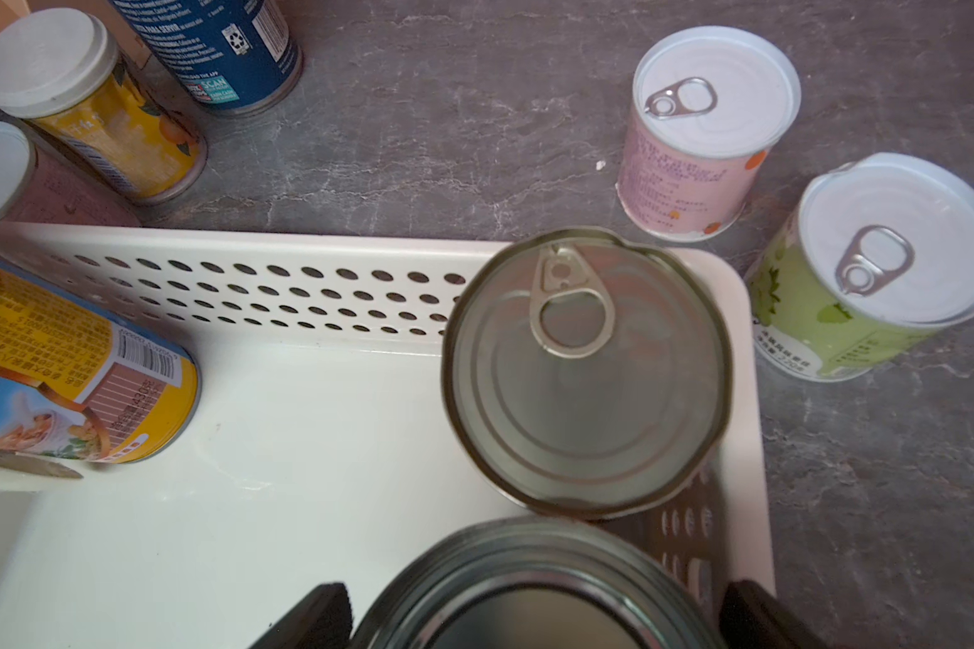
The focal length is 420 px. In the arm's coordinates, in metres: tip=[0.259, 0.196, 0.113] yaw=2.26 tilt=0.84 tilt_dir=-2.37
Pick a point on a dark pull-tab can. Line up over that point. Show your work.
Dark pull-tab can: pixel (586, 371)
Spot straight below the gripper: (553, 578)
Gap right in the image ≈ 0.014 m
Gap up in the image ≈ 0.051 m
Image right, in the arm's axes = (cos(yaw), sin(yaw)) = (cos(2.26), sin(2.26)) = (-0.636, 0.772)
Image up, in the arm's axes = (-sin(yaw), cos(yaw)) = (-0.772, -0.636)
Move = gap right · image right + gap up · image up = 0.014 · (-0.636, 0.772) + 0.051 · (-0.772, -0.636) = (-0.048, -0.022) m
Target = tip + move = (0.259, 0.196) + (-0.048, -0.022) = (0.211, 0.174) m
Length of the move = √((-0.048)² + (-0.022)²) = 0.053 m
Already lined up (within 0.02 m)? 0.053 ≥ 0.02, so no
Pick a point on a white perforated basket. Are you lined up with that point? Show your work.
White perforated basket: pixel (263, 286)
Spot straight below the gripper: (553, 578)
Gap right in the image ≈ -0.122 m
Gap up in the image ≈ 0.110 m
Image right, in the arm's axes = (cos(yaw), sin(yaw)) = (cos(2.26), sin(2.26)) = (-0.636, 0.772)
Image up, in the arm's axes = (-sin(yaw), cos(yaw)) = (-0.772, -0.636)
Move = gap right · image right + gap up · image up = -0.122 · (-0.636, 0.772) + 0.110 · (-0.772, -0.636) = (-0.007, -0.164) m
Target = tip + move = (0.259, 0.196) + (-0.007, -0.164) = (0.252, 0.032) m
Length of the move = √((-0.007)² + (-0.164)²) = 0.164 m
Lined up (within 0.02 m)? 0.164 ≥ 0.02, so no
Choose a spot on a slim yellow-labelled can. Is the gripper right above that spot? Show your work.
Slim yellow-labelled can: pixel (34, 365)
Spot straight below the gripper: (553, 578)
Gap right in the image ≈ -0.195 m
Gap up in the image ≈ 0.071 m
Image right, in the arm's axes = (cos(yaw), sin(yaw)) = (cos(2.26), sin(2.26)) = (-0.636, 0.772)
Image up, in the arm's axes = (-sin(yaw), cos(yaw)) = (-0.772, -0.636)
Move = gap right · image right + gap up · image up = -0.195 · (-0.636, 0.772) + 0.071 · (-0.772, -0.636) = (0.069, -0.196) m
Target = tip + move = (0.259, 0.196) + (0.069, -0.196) = (0.328, 0.000) m
Length of the move = √(0.069² + (-0.196)²) = 0.208 m
Lined up (within 0.02 m)? 0.208 ≥ 0.02, so no
